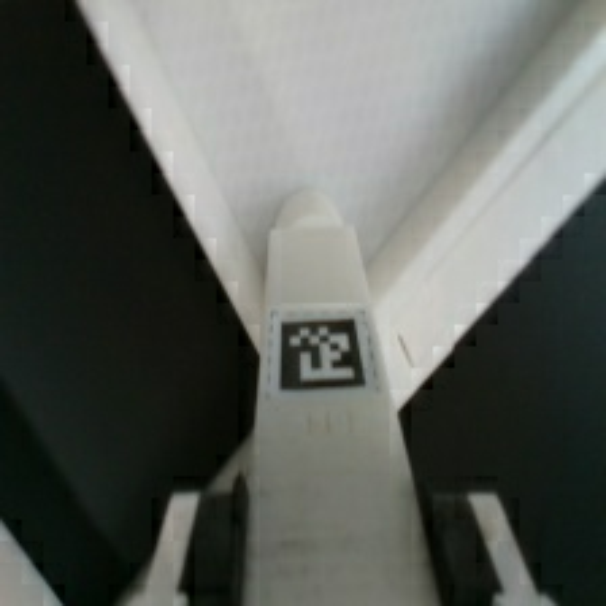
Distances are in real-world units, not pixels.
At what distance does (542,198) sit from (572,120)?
0.018 metres

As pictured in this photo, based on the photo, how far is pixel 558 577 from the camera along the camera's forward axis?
23.8 centimetres

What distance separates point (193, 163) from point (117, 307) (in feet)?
0.186

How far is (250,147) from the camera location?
0.587 feet

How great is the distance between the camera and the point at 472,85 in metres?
0.178

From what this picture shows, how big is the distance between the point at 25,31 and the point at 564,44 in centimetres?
20.8

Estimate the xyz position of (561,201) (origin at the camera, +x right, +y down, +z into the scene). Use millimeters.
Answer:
(96, -21, 163)

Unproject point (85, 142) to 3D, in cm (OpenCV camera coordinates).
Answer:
(-9.1, -3.6, 17.6)

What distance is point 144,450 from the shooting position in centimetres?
20.7

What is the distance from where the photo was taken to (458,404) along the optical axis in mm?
211

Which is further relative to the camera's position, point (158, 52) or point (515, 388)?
point (515, 388)

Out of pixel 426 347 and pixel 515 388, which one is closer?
pixel 426 347

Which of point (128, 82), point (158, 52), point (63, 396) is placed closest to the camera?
point (128, 82)

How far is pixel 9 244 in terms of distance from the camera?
0.599 ft

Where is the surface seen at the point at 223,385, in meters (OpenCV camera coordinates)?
(-0.040, 0.023, 0.202)

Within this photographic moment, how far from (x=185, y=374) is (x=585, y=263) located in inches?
7.43

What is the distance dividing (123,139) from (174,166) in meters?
0.038

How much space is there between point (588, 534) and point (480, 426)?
0.079 metres

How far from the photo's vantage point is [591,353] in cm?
21.0

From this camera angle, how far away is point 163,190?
0.595ft

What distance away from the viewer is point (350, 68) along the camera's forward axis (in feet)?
0.572

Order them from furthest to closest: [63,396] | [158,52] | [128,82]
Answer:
[63,396], [158,52], [128,82]

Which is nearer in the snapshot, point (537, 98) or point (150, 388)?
point (537, 98)
